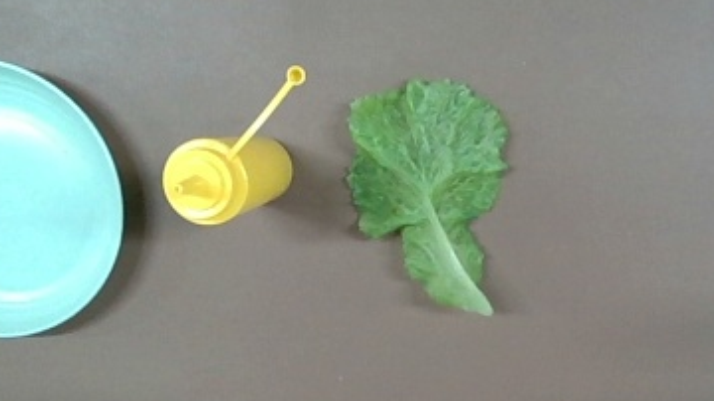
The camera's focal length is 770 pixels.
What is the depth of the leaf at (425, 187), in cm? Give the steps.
Real size ≈ 14.2 cm
Edge pixels: (421, 283), (431, 81)
Size in pixels = √((431 - 421)² + (283 - 81)²) = 202 px
Distance = focal length · real size / size in pixels = 770 · 14.2 / 202 = 54.1 cm
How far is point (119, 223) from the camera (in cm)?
55.2
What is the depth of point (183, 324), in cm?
58.7
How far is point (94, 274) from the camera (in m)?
0.566
